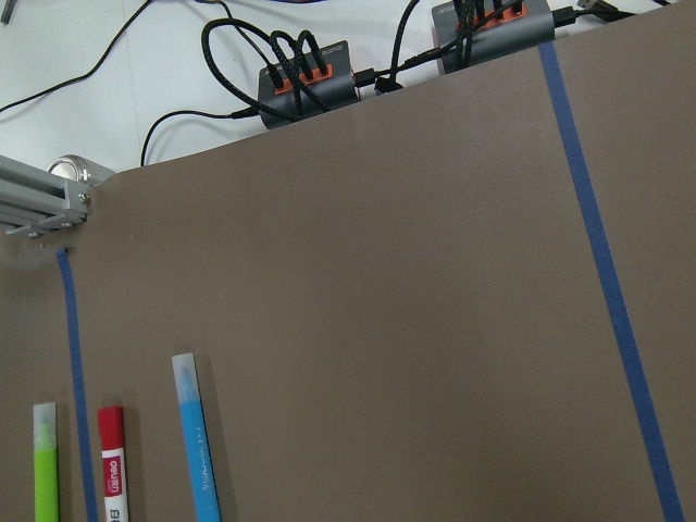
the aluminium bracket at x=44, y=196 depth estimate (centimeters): 37.5
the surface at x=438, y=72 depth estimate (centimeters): 46.7
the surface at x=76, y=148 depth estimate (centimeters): 57.3
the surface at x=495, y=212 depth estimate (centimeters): 33.8
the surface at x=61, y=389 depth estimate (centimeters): 40.8
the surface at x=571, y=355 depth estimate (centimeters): 31.4
